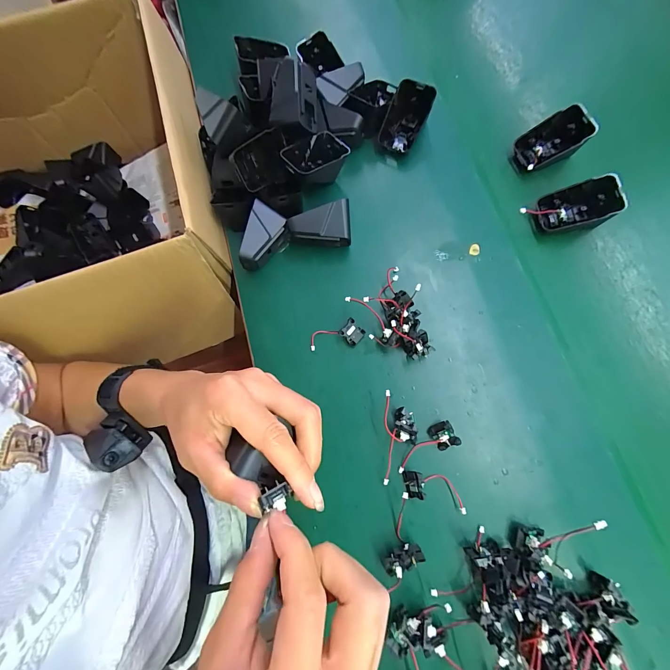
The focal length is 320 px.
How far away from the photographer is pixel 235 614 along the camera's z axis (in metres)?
0.157

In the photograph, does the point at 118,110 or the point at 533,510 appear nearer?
the point at 533,510

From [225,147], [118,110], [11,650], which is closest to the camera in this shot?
[11,650]

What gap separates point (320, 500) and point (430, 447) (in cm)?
15.6

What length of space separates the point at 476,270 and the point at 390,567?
293mm

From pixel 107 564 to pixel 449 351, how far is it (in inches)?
14.18

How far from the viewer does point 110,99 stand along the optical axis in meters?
0.492

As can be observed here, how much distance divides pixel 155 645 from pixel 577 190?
0.595 m

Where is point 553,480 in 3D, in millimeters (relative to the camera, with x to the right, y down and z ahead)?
(196, 130, 287)

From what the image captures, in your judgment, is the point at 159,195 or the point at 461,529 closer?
the point at 461,529

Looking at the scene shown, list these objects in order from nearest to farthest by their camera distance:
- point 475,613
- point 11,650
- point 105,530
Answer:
point 11,650 < point 475,613 < point 105,530

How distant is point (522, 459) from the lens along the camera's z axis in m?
0.289

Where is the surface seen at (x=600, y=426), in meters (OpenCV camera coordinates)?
(0.249, 0.085, 0.299)

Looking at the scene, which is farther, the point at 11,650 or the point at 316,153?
the point at 316,153

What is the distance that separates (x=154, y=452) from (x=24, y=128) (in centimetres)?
55.5

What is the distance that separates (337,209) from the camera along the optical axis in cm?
31.6

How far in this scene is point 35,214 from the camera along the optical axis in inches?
21.36

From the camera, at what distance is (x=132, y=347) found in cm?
37.1

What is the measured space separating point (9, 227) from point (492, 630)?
2.807ft

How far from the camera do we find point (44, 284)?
0.928 ft

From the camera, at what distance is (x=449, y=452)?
0.972 ft

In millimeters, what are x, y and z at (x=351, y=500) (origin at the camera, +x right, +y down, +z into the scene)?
(16, 154, 297)

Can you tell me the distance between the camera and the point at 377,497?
0.970 ft
